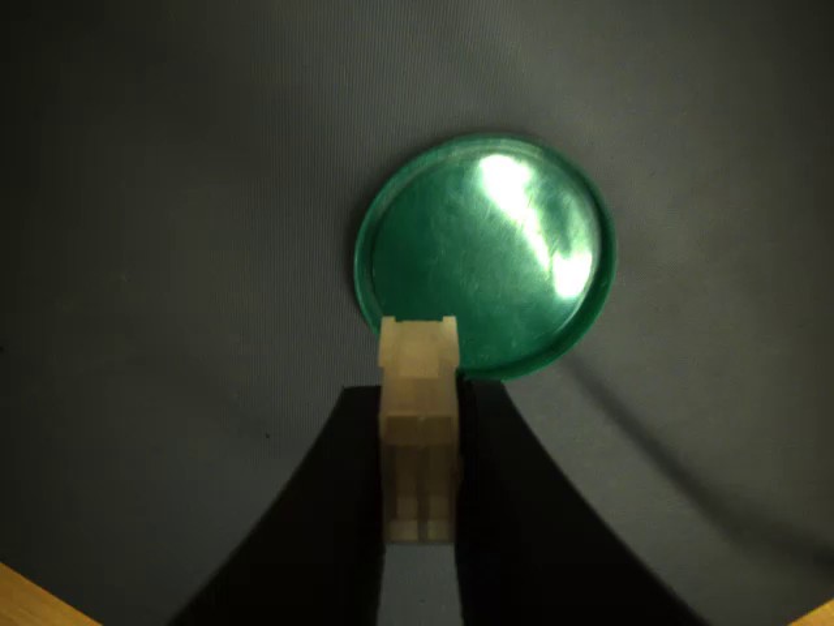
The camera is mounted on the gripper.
Let's figure out how wide the white terminal at column 417, row 431 is. I need it in cm.
=> 1.0 cm, roughly.
What's the distance from my viewpoint to the green lid at column 485, row 252, in cm?
=> I'd estimate 30.0 cm.
